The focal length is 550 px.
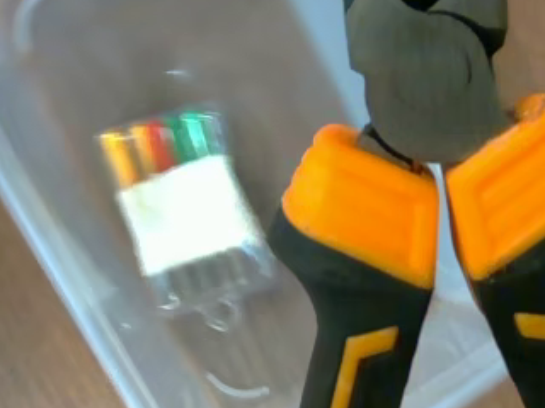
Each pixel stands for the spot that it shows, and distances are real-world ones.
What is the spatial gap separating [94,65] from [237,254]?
14.0 centimetres

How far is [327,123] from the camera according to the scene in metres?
0.354

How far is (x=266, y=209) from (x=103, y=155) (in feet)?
0.333

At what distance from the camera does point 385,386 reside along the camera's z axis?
6.9 centimetres

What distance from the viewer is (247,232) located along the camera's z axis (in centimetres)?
31.9

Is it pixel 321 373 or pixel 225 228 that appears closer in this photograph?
pixel 321 373

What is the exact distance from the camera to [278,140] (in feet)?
1.151

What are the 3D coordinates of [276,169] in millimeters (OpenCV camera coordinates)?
(4, -21, 350)

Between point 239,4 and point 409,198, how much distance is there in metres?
0.311

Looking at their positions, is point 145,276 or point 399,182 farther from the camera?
point 145,276

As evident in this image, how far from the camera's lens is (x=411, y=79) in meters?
0.070

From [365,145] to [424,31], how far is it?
16 mm

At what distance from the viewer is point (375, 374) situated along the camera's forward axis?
6.9cm

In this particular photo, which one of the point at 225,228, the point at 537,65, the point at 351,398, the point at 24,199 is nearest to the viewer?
the point at 351,398

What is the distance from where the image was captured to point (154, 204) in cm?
31.0

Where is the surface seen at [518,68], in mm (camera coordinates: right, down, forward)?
(169, -93, 368)

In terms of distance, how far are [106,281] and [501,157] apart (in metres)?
0.304

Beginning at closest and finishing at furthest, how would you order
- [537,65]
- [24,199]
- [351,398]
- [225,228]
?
[351,398] < [225,228] < [24,199] < [537,65]

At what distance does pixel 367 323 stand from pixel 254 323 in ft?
0.928

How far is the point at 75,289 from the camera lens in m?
0.337

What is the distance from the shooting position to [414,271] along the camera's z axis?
0.222ft

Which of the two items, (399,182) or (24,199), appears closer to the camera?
(399,182)

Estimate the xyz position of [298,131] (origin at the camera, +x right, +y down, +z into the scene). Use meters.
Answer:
(0.018, -0.045, 0.352)
